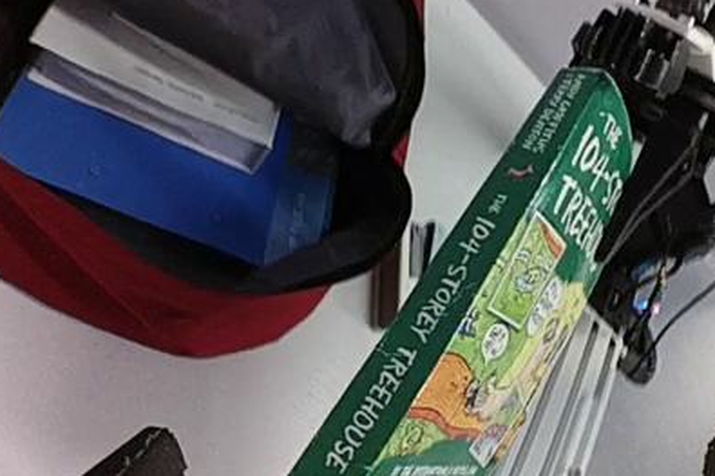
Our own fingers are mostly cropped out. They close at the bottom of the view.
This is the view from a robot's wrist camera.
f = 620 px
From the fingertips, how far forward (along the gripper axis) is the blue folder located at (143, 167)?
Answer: 26.2 centimetres forward.
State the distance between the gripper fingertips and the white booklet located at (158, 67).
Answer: It's 35.0 centimetres.
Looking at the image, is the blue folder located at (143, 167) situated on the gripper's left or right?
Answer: Left, no doubt.
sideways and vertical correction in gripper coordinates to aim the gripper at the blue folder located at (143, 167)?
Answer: The gripper should go 20.0 centimetres left and 7.8 centimetres down.
